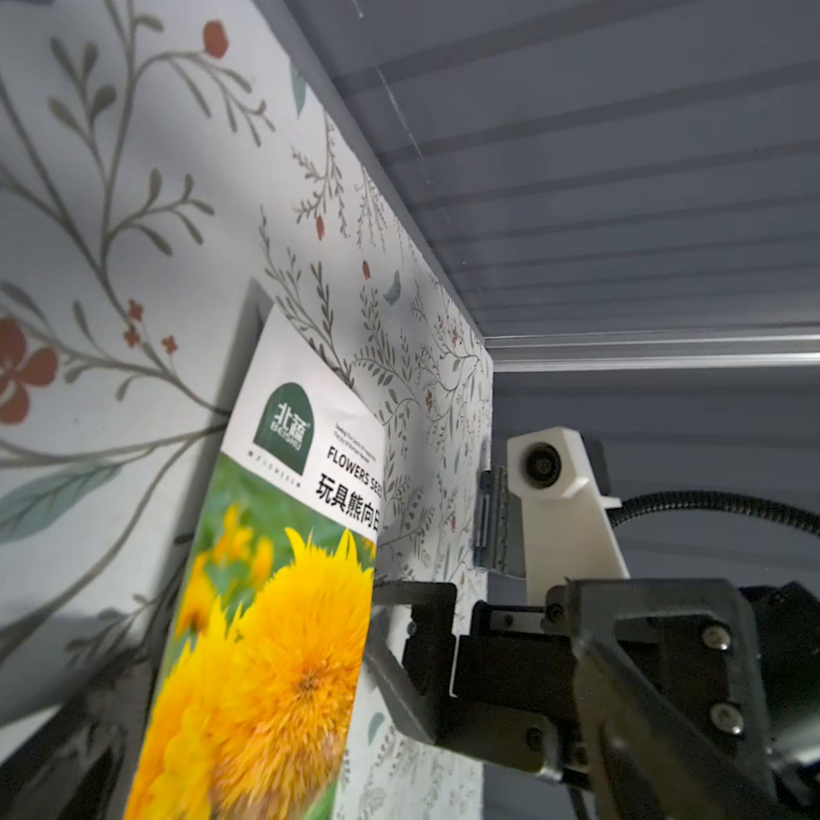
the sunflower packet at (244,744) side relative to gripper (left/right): left
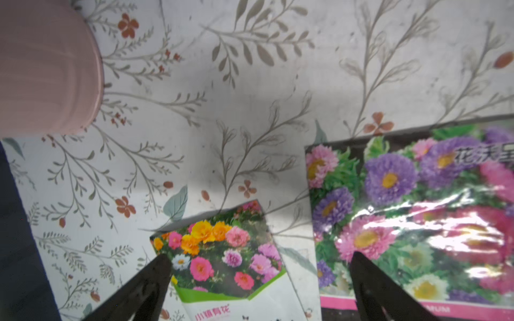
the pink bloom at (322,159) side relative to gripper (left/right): right
